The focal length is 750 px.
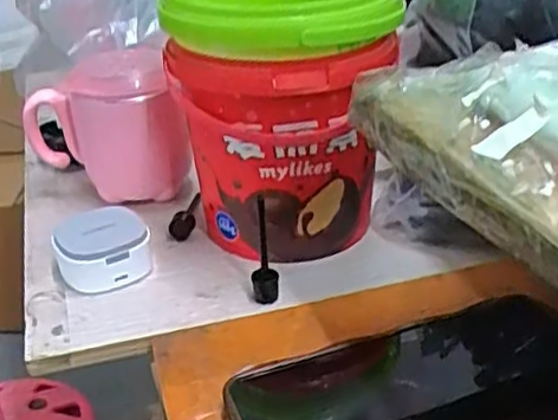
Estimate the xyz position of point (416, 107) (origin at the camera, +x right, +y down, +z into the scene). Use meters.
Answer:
(0.054, -0.040, 0.297)

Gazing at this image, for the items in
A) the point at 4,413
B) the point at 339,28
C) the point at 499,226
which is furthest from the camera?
the point at 4,413

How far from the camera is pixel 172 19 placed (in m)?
0.410

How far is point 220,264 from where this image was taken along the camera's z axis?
45.7cm

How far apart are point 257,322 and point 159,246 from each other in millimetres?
106

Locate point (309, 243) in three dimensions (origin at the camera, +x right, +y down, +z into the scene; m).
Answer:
(0.018, 0.020, 0.447)

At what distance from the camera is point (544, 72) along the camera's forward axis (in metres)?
0.277

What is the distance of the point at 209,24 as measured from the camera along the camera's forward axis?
0.395m

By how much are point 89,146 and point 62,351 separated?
0.178 m

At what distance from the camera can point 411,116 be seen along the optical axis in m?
0.295

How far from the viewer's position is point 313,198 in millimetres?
429

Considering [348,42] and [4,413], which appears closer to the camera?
[348,42]

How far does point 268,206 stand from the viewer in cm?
42.7

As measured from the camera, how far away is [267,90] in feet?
1.261

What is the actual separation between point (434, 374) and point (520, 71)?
0.289 metres

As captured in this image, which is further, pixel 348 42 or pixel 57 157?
pixel 57 157

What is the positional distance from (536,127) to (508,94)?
2.4 cm

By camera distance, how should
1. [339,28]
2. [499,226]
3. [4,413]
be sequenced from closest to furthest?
[499,226]
[339,28]
[4,413]

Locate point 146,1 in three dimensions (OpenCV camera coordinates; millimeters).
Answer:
(-103, -160, 583)

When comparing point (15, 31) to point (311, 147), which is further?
point (15, 31)

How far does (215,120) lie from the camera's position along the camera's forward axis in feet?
1.363

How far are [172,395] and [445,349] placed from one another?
9.30 inches
